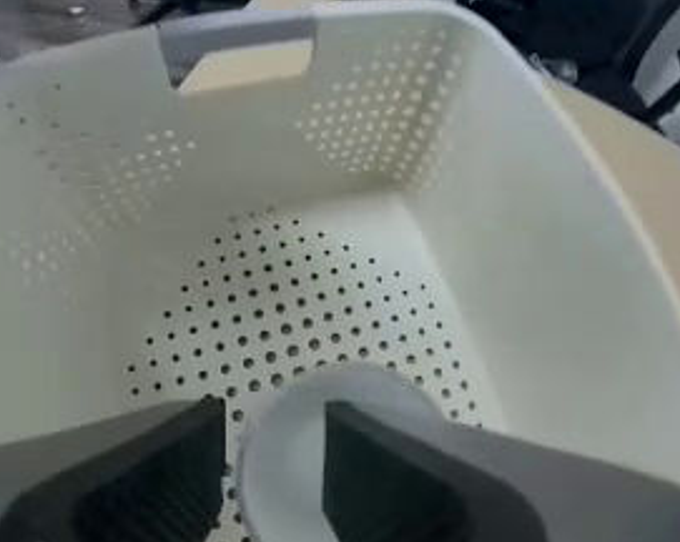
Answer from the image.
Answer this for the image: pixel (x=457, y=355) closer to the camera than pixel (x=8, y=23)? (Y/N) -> Y
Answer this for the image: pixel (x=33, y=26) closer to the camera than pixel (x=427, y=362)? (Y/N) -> N
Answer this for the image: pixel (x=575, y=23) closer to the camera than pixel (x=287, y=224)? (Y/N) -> N
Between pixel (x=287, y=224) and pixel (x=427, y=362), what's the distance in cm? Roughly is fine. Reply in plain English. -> The 3D distance between pixel (x=287, y=224) and pixel (x=427, y=362) comes to 15 cm.
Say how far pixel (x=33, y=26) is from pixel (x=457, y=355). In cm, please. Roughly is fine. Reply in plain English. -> The actual distance between pixel (x=33, y=26) and pixel (x=457, y=355) is close to 233 cm.
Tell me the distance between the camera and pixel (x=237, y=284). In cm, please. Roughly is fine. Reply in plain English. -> The distance between the camera and pixel (x=237, y=284) comes out to 28 cm.
